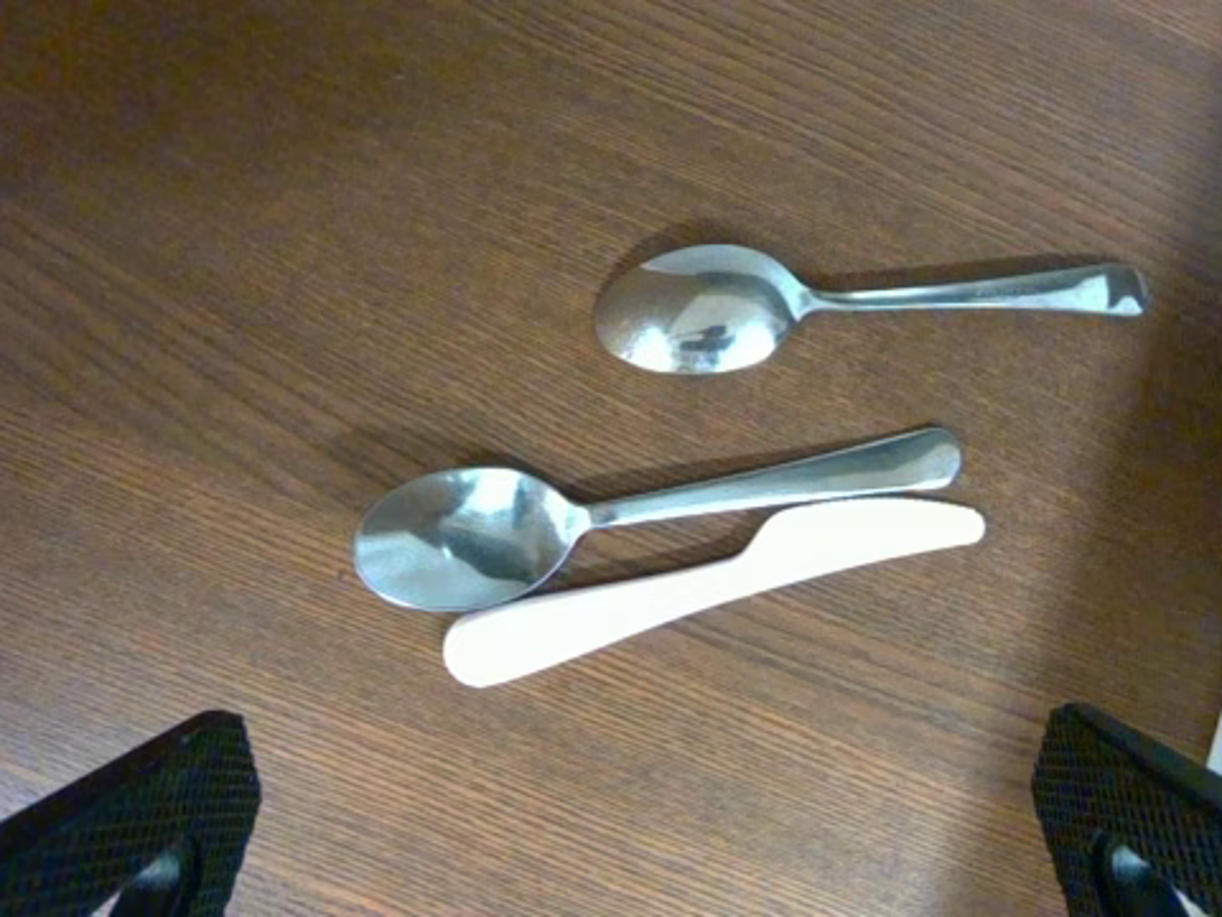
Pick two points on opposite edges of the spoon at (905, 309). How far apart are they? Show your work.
Real size ≈ 18.9 cm
Edge pixels: (596, 309), (1141, 309)
Size in pixels = 1141 - 596 = 545 px
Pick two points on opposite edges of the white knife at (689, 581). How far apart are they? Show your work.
Real size ≈ 16.6 cm
Edge pixels: (443, 655), (951, 504)
Size in pixels = sqrt((951 - 443)^2 + (655 - 504)^2) = 530 px
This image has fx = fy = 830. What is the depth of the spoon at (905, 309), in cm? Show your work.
Depth = focal length * real size / size in pixels = 830 * 18.9 / 545 = 28.8 cm
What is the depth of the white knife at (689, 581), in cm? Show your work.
Depth = focal length * real size / size in pixels = 830 * 16.6 / 530 = 26.0 cm
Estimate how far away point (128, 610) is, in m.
0.241
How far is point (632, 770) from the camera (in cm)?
24.9
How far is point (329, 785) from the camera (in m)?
0.240
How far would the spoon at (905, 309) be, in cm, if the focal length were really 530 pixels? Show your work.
Depth = focal length * real size / size in pixels = 530 * 18.9 / 545 = 18.4 cm
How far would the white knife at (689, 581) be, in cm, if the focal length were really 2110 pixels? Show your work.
Depth = focal length * real size / size in pixels = 2110 * 16.6 / 530 = 66.1 cm
